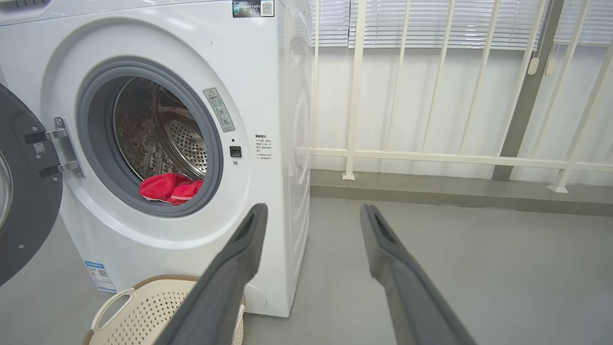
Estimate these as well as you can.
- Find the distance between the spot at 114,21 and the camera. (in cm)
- 39.1 cm, roughly.
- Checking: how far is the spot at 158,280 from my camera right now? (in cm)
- It's about 59.8 cm away.
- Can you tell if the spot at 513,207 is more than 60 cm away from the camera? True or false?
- True
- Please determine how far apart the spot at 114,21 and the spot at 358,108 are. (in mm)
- roughly 1182 mm
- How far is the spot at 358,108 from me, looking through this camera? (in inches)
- Approximately 53.7 in.
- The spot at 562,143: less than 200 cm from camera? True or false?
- True
